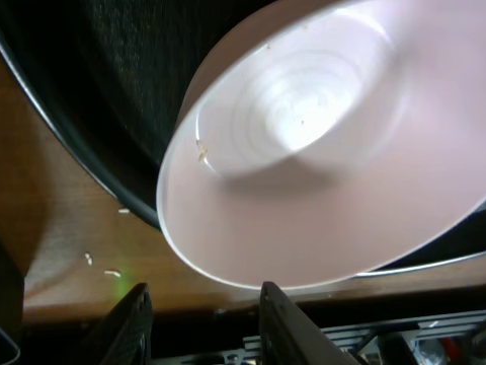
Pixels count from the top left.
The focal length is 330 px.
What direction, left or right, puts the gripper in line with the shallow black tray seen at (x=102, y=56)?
left

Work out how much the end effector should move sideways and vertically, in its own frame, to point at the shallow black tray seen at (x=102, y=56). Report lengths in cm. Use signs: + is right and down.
(-3.5, -6.2)

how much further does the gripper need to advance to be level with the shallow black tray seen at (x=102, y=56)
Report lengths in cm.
4.9

